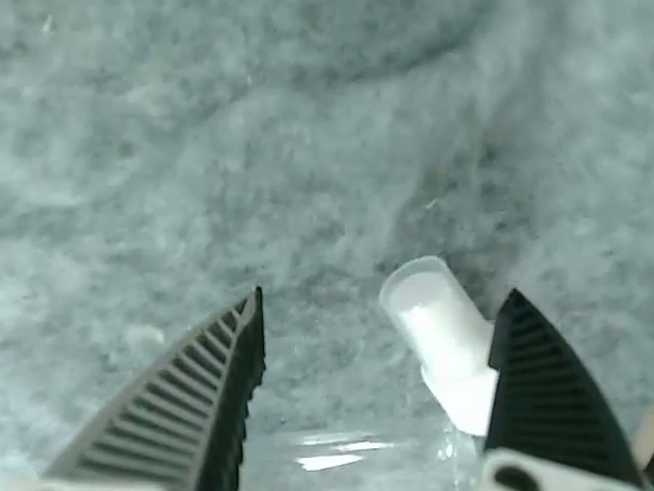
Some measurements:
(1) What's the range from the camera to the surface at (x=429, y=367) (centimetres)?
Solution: ~13.3 centimetres.
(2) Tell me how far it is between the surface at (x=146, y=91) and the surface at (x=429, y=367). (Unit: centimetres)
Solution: ~9.2 centimetres.
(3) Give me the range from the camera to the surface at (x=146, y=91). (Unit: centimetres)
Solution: ~11.6 centimetres.
